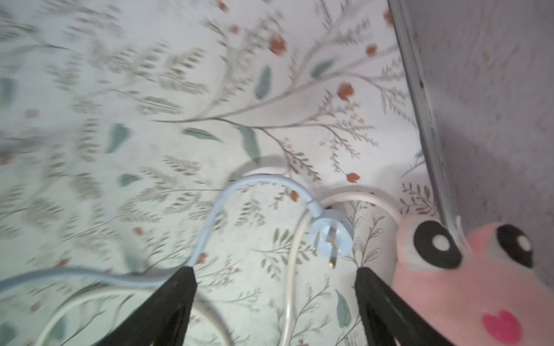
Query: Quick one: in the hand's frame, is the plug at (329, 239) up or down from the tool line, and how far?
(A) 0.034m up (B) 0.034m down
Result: B
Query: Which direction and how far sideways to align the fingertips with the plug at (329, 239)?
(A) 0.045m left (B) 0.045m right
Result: B
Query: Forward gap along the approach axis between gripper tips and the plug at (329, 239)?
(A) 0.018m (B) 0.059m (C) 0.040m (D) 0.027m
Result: B
